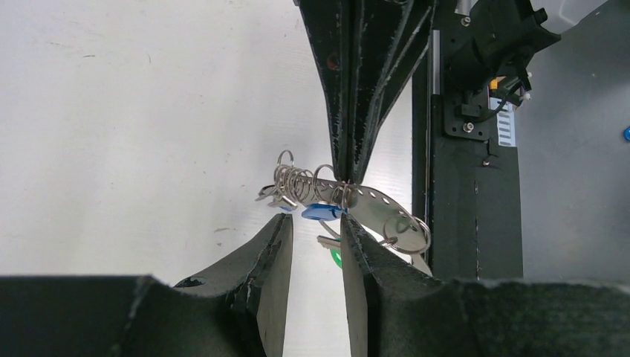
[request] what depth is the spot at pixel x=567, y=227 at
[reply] approximately 449 mm
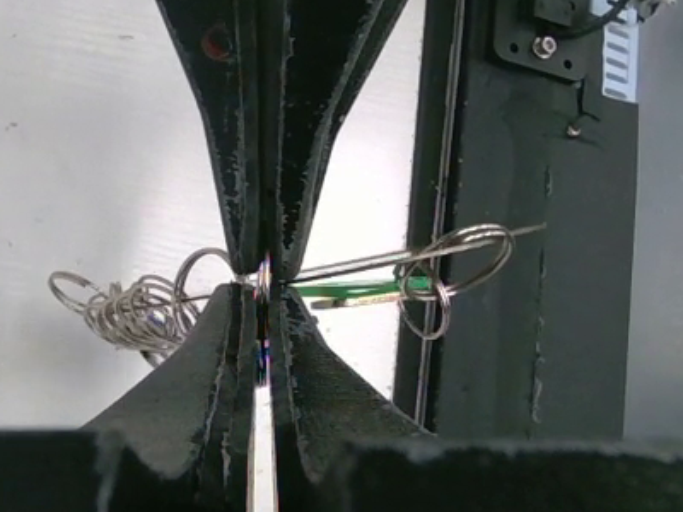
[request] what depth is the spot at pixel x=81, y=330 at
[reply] approximately 346 mm
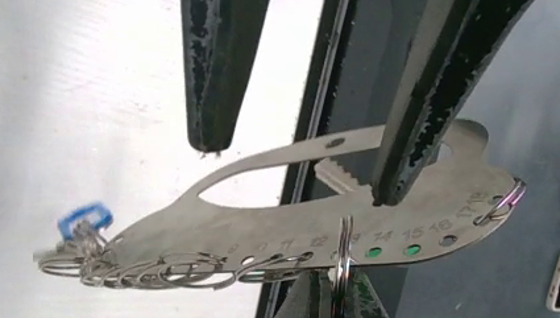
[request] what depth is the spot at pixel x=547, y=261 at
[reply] approximately 646 mm
